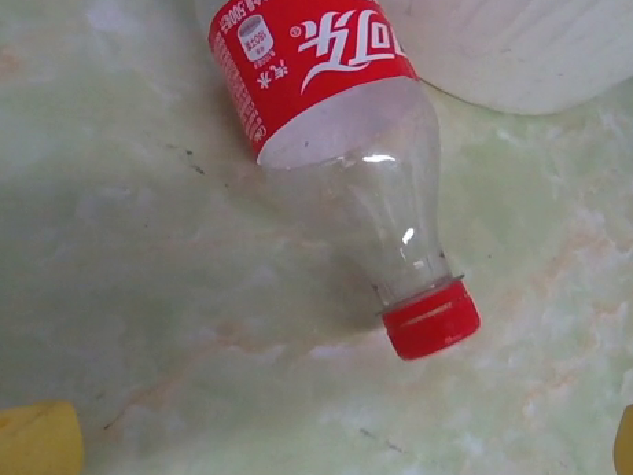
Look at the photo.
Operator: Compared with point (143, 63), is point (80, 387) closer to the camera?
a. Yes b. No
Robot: a. Yes
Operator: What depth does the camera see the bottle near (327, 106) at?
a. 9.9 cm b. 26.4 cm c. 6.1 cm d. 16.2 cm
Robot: d. 16.2 cm
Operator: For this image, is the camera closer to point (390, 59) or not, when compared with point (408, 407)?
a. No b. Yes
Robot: b. Yes
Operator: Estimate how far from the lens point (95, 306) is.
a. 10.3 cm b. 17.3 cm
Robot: b. 17.3 cm
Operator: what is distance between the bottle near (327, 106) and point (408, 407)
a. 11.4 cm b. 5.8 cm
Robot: a. 11.4 cm
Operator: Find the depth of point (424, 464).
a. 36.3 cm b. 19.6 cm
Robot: b. 19.6 cm
